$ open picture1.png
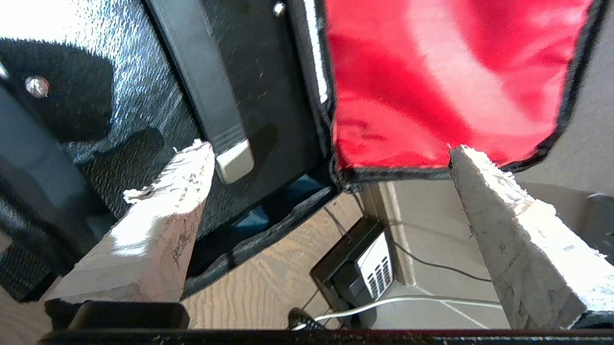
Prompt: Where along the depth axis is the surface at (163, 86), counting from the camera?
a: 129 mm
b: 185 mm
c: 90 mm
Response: b

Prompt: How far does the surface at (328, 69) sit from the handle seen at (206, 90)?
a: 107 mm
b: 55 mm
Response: a

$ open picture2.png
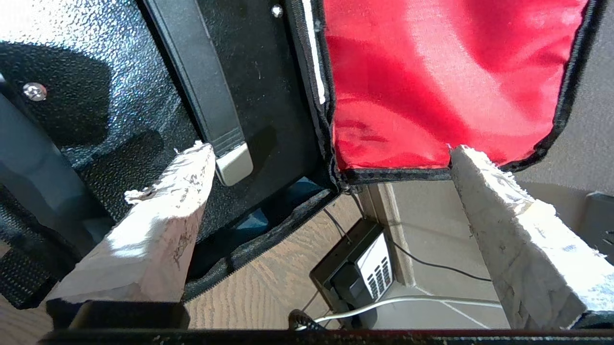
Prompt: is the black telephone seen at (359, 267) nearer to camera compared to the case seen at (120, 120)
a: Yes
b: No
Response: b

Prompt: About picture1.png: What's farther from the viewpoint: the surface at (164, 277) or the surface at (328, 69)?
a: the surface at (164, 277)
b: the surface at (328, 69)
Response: b

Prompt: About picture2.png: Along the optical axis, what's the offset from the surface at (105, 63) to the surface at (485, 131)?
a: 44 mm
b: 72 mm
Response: b

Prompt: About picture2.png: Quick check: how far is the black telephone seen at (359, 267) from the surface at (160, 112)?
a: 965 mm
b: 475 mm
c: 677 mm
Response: b

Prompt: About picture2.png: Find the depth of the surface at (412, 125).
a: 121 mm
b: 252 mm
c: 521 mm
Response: b

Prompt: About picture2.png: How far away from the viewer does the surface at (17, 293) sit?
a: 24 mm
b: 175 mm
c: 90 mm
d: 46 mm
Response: b

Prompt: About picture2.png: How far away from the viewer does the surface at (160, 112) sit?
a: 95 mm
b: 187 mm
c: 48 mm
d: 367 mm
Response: b

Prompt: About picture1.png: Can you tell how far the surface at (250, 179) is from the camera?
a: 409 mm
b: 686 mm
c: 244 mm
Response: c

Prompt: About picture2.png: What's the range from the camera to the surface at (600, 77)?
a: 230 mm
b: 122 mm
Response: a

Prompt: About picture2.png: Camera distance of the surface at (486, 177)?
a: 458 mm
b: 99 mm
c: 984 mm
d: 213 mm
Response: b

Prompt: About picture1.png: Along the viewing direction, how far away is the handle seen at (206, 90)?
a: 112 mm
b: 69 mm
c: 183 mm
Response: c

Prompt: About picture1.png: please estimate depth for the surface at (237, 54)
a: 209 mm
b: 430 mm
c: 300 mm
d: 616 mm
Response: a

